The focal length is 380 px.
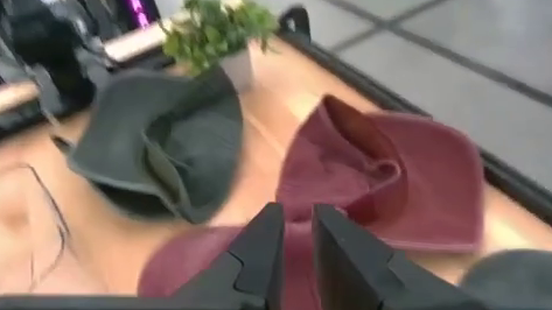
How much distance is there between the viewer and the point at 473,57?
6.378 ft

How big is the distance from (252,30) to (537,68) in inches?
72.15

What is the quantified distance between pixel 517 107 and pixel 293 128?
153.2 cm

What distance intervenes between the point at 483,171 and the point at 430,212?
81 mm

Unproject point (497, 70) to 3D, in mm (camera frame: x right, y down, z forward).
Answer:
(1068, -407, 1848)

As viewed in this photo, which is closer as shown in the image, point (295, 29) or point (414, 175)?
point (414, 175)

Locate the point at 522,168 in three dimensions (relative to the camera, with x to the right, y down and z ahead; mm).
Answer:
(919, 51, 1430)

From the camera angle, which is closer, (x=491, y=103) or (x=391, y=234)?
(x=391, y=234)

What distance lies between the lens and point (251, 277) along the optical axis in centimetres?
6.3

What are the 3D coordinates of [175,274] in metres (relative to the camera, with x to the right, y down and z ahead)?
(-0.093, 0.111, 0.345)

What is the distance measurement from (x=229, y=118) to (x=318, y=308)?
0.281 m

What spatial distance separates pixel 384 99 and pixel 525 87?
5.179 feet

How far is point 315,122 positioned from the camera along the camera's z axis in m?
0.456

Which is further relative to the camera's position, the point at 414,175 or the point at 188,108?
the point at 188,108

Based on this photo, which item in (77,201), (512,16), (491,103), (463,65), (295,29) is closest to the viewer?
(77,201)

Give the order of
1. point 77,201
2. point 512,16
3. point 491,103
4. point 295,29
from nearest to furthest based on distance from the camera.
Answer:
1. point 77,201
2. point 295,29
3. point 491,103
4. point 512,16

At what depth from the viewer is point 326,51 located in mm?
622

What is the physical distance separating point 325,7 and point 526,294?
2534 mm

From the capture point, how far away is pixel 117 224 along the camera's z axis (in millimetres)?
449

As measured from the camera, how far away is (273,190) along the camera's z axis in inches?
17.81

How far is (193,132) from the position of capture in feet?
1.578

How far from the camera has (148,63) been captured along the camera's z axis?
686 millimetres

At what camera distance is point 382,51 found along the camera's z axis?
210.4 centimetres
